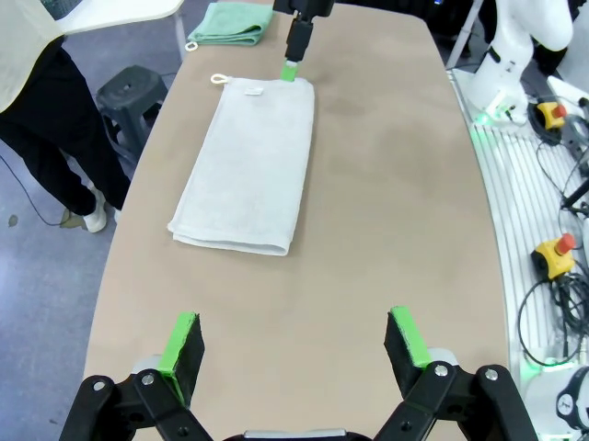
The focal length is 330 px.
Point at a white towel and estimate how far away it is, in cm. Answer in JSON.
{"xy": [247, 165], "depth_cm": 51.4}
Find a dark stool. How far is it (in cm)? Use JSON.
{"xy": [129, 93], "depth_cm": 124.3}
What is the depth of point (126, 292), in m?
0.42
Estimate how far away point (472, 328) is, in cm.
41.2
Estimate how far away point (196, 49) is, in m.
0.67
